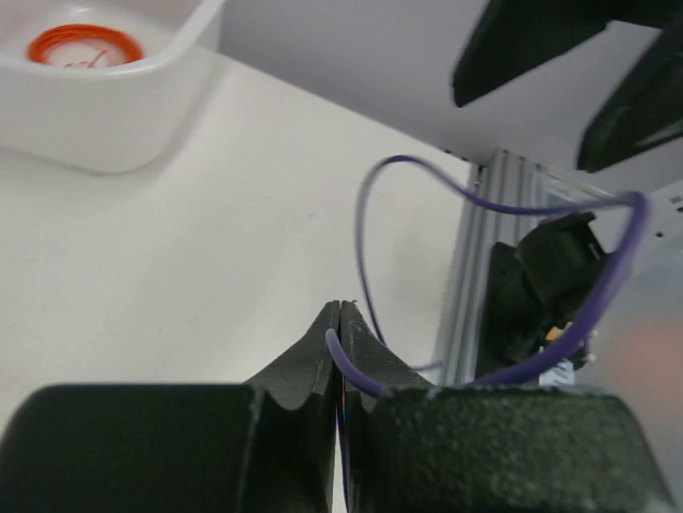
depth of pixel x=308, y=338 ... 0.11 m
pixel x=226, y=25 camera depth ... 0.66 m
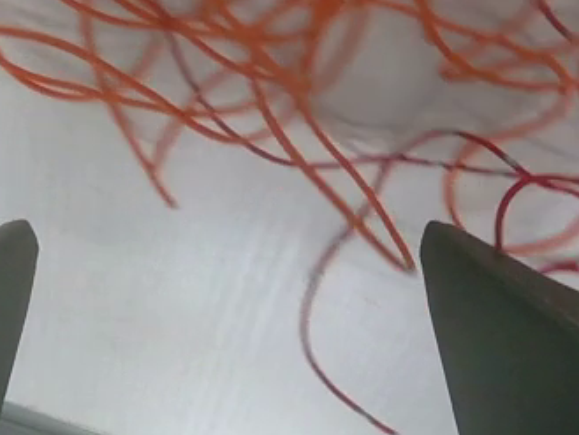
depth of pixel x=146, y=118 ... 0.18 m
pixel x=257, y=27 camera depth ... 0.16 m
